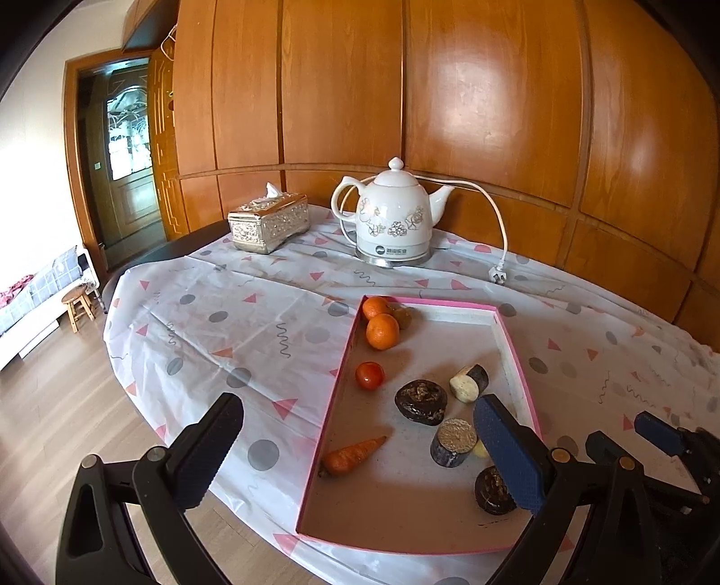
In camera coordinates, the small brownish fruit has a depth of 13.3 in.
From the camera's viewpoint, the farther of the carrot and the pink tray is the pink tray.
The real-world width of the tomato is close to 1.1 in.
